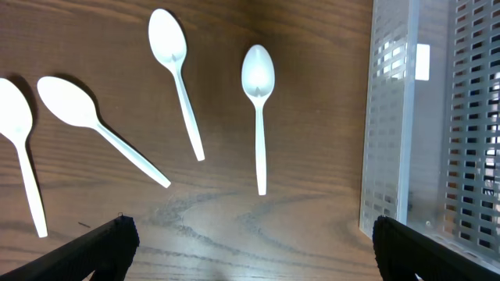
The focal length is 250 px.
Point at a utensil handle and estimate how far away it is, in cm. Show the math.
Pixel: (133, 155)
Edges: (96, 125), (168, 185)
Apparent size = √((168 − 96)² + (185 − 125)²) = 94 px
Actual size ≈ 10.2 cm
Depth = focal length × actual size ÷ apparent size = 250 × 10.2 ÷ 94 = 27.1 cm
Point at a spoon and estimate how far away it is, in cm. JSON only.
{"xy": [68, 101], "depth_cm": 26.8}
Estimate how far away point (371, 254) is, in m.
0.311
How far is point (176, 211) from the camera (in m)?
0.287
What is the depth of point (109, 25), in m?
0.281
